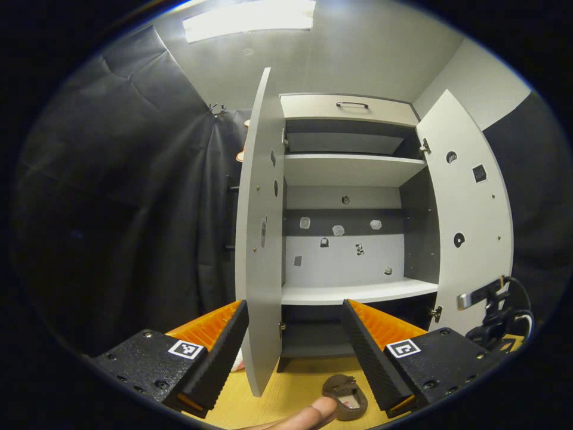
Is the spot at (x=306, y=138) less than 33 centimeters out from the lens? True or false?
False.

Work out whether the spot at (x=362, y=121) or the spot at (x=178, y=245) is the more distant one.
I'd go with the spot at (x=178, y=245).

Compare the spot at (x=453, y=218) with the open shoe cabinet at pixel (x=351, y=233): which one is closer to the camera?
The nearer one is the spot at (x=453, y=218).

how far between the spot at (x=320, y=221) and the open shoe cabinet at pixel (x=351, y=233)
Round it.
Roughly 13 centimeters.

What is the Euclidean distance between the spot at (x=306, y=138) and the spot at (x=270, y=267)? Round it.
The distance is about 58 centimeters.

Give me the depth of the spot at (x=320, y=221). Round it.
Approximately 72 centimeters.

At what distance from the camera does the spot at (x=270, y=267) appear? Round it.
The camera is 34 centimeters from the spot at (x=270, y=267).

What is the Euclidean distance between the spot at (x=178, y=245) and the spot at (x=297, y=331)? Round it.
Estimated: 58 centimeters.

